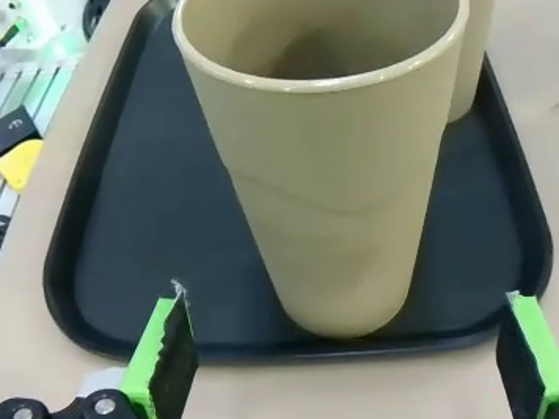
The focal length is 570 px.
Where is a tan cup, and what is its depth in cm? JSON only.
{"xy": [321, 43], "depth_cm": 21.5}
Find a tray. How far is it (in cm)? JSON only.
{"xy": [149, 220], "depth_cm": 30.9}
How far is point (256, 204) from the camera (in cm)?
18.6
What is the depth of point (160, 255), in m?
0.292
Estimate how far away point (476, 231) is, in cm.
29.3
